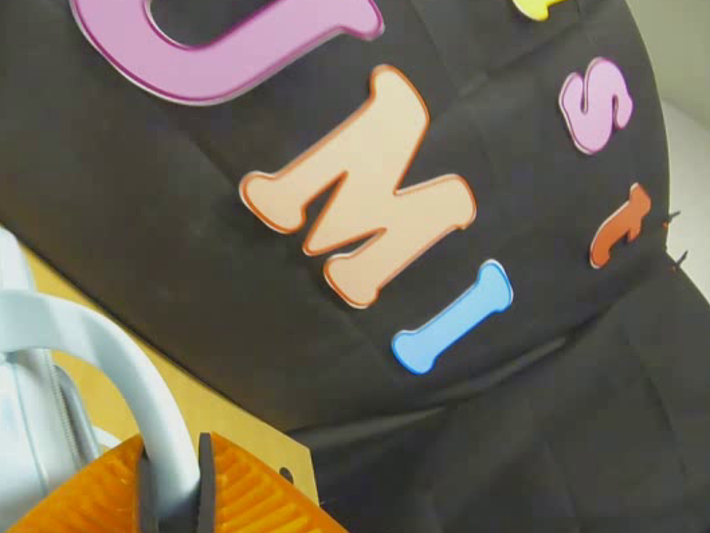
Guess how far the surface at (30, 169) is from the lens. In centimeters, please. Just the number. 43.4
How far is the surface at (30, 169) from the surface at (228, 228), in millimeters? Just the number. 293
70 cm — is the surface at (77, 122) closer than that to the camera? Yes
